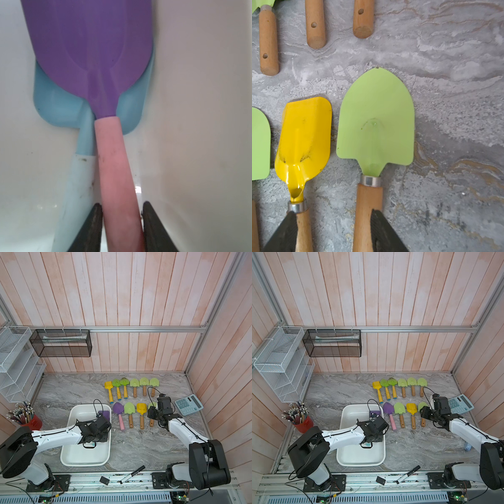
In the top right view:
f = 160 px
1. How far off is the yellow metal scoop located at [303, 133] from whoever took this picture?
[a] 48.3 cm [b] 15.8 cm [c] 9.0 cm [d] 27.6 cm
[b] 15.8 cm
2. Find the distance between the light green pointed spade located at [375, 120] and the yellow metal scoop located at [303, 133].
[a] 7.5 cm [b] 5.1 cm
[a] 7.5 cm
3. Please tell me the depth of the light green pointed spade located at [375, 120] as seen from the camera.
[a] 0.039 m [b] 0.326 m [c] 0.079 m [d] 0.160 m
[d] 0.160 m
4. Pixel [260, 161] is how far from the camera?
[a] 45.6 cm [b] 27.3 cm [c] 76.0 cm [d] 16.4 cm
[d] 16.4 cm
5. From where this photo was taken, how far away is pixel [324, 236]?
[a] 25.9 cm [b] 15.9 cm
[b] 15.9 cm
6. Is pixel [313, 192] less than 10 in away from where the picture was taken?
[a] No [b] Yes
[b] Yes
